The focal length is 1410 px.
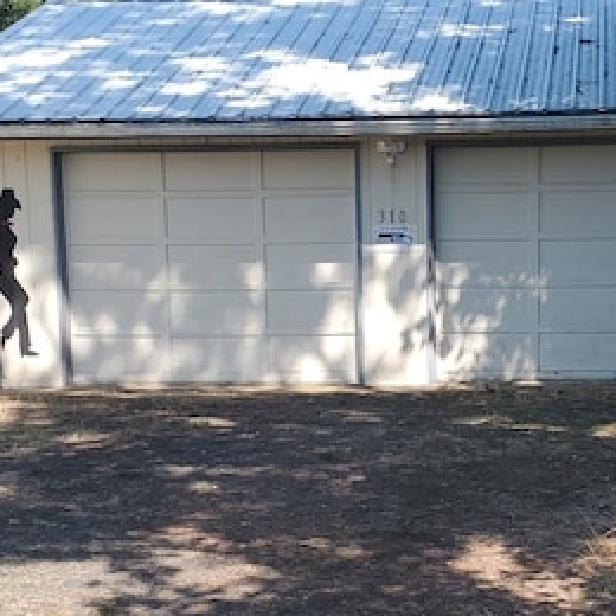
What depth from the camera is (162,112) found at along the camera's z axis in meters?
12.8

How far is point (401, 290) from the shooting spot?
42.4 ft

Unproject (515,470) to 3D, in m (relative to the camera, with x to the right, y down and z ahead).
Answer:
(1.31, 1.02, 8.81)

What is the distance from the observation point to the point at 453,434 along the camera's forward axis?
10246 mm

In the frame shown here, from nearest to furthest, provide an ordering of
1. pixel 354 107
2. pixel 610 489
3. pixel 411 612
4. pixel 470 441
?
pixel 411 612
pixel 610 489
pixel 470 441
pixel 354 107

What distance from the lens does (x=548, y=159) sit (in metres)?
12.7

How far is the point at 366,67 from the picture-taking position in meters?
13.8

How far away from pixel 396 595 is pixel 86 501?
9.44ft

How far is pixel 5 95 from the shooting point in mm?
13633

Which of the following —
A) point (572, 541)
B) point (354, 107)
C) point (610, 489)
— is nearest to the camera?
point (572, 541)

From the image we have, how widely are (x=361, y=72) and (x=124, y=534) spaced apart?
725 centimetres

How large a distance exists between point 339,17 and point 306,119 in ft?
11.7

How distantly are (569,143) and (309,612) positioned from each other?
764 cm

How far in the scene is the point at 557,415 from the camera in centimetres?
1092

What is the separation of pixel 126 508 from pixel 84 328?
5.60 metres

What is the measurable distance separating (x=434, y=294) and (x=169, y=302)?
250cm

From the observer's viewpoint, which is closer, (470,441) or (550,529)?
(550,529)

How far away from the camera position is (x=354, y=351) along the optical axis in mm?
13071

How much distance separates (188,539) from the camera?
729cm

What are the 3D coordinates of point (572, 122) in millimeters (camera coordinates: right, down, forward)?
(2217, -1553, 11907)

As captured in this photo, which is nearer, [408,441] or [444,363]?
[408,441]

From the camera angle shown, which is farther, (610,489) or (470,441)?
(470,441)

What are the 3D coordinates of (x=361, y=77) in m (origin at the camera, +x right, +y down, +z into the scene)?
(0.51, -2.16, 13.54)
